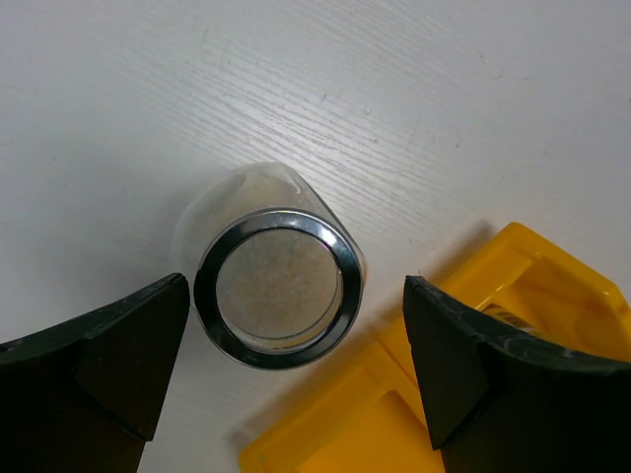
Compared with the fingertips, the jar sits off to the side by 0.9 centimetres left.
In the pointing direction, the distance still to close between the jaws and the yellow tray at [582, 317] is 3.6 centimetres.
Taken left-right from the claw, the yellow tray is located 18.0 centimetres right.
